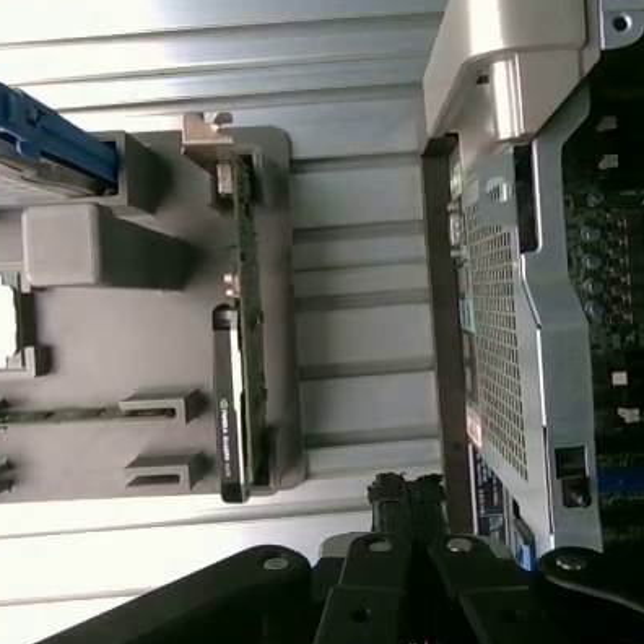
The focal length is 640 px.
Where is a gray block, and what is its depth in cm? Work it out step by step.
Location: (77, 244)
Edge pixels: (107, 286), (108, 208)
Span in pixels = √((108 − 107)² + (286 − 208)²) = 78 px
Actual span ≈ 2.9 cm
Distance from the camera = focal length × actual span / span in pixels = 640 × 2.9 / 78 = 23.8 cm
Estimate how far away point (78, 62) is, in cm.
36.9
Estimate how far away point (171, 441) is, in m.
0.37
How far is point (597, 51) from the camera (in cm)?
20.5
